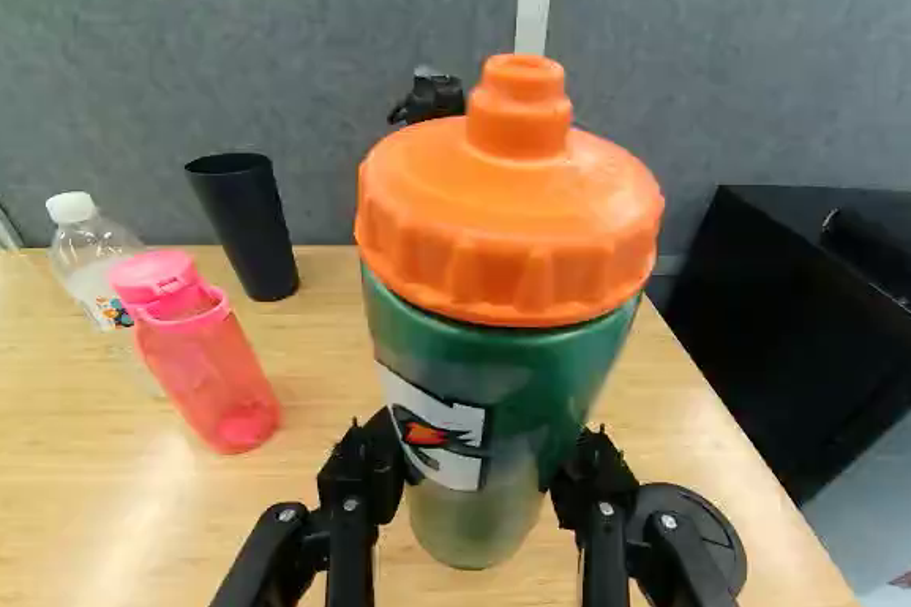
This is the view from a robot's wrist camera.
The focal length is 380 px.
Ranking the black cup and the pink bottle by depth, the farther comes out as the black cup.
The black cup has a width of 3.0 inches.
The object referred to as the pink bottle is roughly 6.7 inches long.
